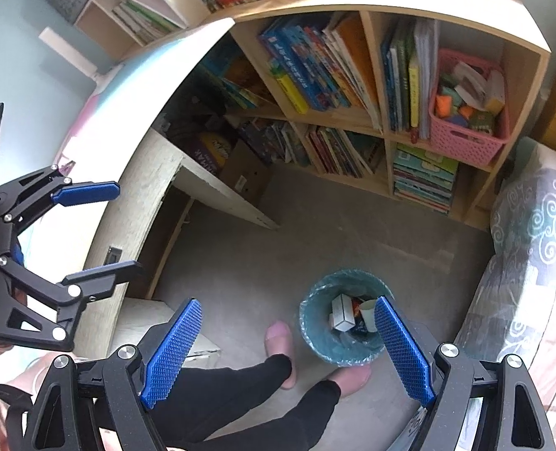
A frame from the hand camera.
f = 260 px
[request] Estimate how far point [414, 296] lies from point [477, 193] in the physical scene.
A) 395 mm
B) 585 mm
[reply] A)
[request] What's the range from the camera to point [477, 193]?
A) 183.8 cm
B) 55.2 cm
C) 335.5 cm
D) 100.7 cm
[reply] B)
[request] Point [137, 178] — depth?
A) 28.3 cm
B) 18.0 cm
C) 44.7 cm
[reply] C)
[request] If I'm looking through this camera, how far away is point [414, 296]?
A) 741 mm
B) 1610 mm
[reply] A)
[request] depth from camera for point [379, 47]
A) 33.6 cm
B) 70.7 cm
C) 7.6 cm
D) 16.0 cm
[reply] A)
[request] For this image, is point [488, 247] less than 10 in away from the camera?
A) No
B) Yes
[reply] A)
